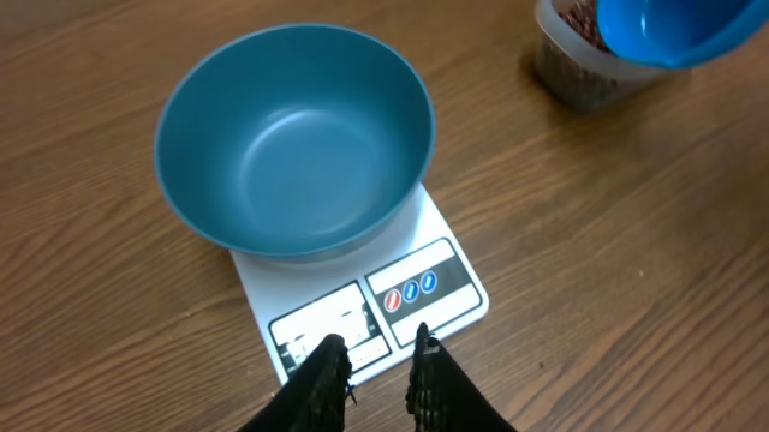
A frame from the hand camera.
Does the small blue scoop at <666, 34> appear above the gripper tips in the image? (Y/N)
Y

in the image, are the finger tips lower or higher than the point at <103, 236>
lower

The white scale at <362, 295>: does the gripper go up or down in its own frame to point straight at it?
down

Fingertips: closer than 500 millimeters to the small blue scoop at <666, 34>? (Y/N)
Y

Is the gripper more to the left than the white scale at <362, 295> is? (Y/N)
N

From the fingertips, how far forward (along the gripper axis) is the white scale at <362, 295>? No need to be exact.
about 15 centimeters

